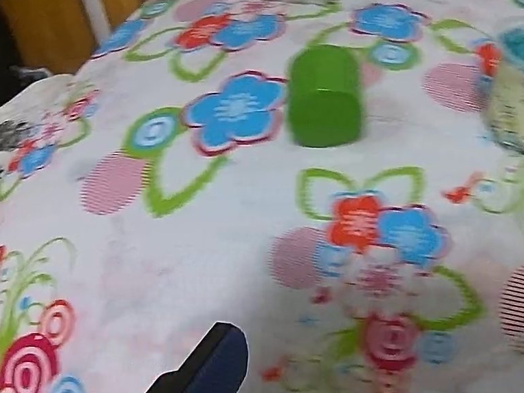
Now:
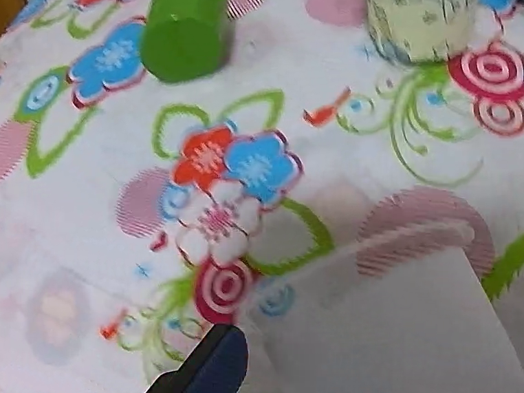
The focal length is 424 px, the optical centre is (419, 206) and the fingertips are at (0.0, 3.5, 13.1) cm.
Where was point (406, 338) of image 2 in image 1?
out of view
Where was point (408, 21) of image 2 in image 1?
out of view
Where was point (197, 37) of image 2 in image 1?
[344, 109]
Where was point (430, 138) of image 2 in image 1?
out of view
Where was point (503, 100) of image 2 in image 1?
out of view
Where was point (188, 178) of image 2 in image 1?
[345, 240]
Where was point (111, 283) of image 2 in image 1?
[269, 330]
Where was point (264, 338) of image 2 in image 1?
[429, 382]
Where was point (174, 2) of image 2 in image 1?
[319, 72]
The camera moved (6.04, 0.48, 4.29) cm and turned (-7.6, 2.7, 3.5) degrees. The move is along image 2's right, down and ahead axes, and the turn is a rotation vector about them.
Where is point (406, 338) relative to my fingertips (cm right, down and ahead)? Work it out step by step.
Match in image 1: out of view, so can't triangulate
Depth by eye ≈ 15.1 cm
Right of the camera ≈ -0.5 cm
Down from the camera ≈ 4.9 cm
From the fingertips = (right, down, depth) − fingertips = (-0.5, 4.9, 15.1) − (0.0, 3.5, 13.1) = (-0.5, 1.4, 2.0) cm
Is that point where the fingertips would close? no
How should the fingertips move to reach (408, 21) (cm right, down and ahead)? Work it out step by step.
Match in image 1: out of view, so can't triangulate
Depth by eye ≈ 20.5 cm
Right of the camera ≈ -0.6 cm
Down from the camera ≈ -9.6 cm
From the fingertips = (right, down, depth) − fingertips = (-0.6, -9.6, 20.5) − (0.0, 3.5, 13.1) = (-0.6, -13.1, 7.4) cm
Is that point where the fingertips would close? no
